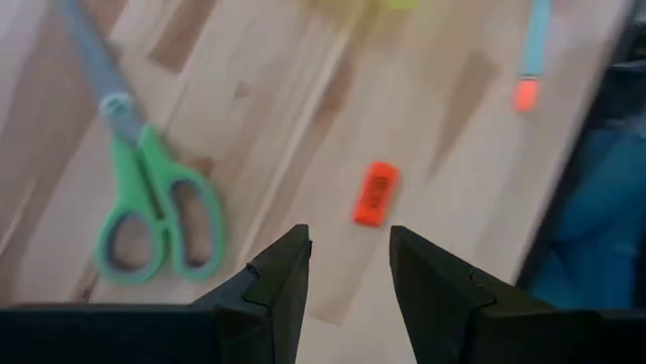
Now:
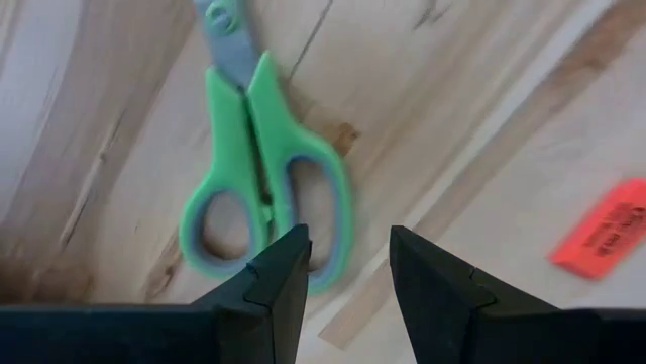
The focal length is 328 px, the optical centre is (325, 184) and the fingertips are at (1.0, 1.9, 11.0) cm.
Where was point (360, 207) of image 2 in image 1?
[227, 210]
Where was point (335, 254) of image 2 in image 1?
[214, 248]
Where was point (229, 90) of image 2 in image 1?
[125, 146]
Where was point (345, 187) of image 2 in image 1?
[215, 197]
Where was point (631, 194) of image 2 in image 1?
[377, 170]
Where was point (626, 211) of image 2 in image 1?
[375, 181]
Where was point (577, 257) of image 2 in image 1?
[366, 213]
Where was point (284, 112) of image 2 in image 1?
[165, 156]
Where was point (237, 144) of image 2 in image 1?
[135, 180]
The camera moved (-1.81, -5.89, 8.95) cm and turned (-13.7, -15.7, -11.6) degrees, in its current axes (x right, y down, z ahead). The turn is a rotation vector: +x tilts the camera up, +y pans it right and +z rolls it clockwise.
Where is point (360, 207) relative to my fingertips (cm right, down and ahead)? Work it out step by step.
Match in image 1: (227, 210)
Lens distortion: small
Without the rotation = (227, 210) rotated by (13.7, 15.7, 11.6) degrees = (324, 121)
Shift in y = 121 - 207 = -86 px
Pixels from centre = 121 - 184 = -63 px
Depth = (focal length * move down - pixels from centre * move ahead) / shift = (328 * (-5.89) - (-63) * 8.95) / (-86) = (-1931.92 - (-563.85)) / (-86) = -1368.07 / (-86) = 15.9 cm
Right of the camera = (x - centre x) * depth / focal length = (360 - 325) * 15.9 / 328 = 1.7 cm
Down from the camera = (y - centre y) * depth / focal length = (207 - 184) * 15.9 / 328 = 1.1 cm
From the fingertips = (right, down, depth) - fingertips = (1.7, 1.1, 15.9) - (1.0, 1.9, 11.0) = (0.7, -0.8, 4.9) cm
Between the fingers? no
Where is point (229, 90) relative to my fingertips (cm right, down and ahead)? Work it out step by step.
Match in image 1: (125, 146)
Lens distortion: small
Without the rotation = (125, 146) rotated by (13.7, 15.7, 11.6) degrees = (242, 42)
Shift in y = 42 - 90 = -48 px
Pixels from centre = 42 - 184 = -142 px
Depth = (focal length * move down - pixels from centre * move ahead) / shift = (328 * (-5.89) - (-142) * 8.95) / (-48) = (-1931.92 - (-1270.9)) / (-48) = -661.02 / (-48) = 13.8 cm
Right of the camera = (x - centre x) * depth / focal length = (229 - 325) * 13.8 / 328 = -4.0 cm
Down from the camera = (y - centre y) * depth / focal length = (90 - 184) * 13.8 / 328 = -4.0 cm
From the fingertips = (right, down, depth) - fingertips = (-4.0, -4.0, 13.8) - (1.0, 1.9, 11.0) = (-5.0, -5.9, 2.8) cm
Between the fingers? no
